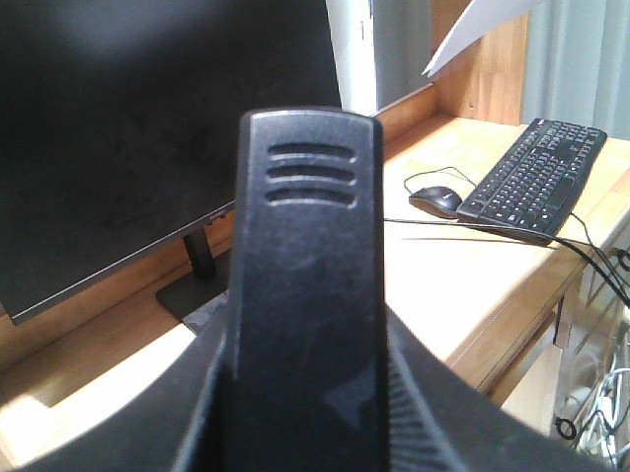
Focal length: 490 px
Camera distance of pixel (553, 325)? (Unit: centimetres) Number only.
70.9
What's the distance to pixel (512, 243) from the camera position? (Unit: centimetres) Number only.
75.2
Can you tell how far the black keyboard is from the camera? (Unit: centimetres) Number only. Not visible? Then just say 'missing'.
87.9
